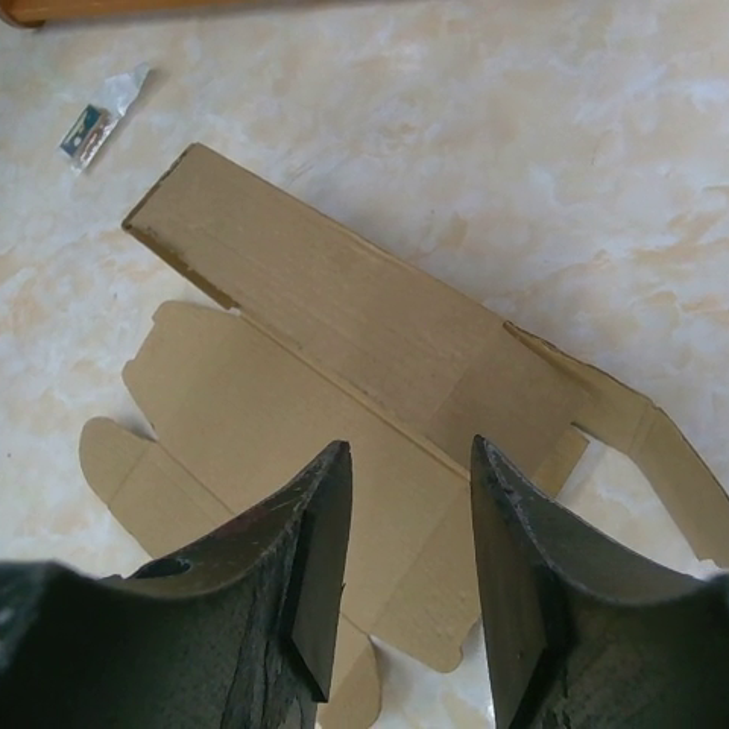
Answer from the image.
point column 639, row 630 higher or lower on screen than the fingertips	lower
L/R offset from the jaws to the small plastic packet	228 mm left
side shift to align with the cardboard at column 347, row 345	25 mm left
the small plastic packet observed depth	430 mm
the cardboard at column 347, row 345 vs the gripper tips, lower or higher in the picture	higher
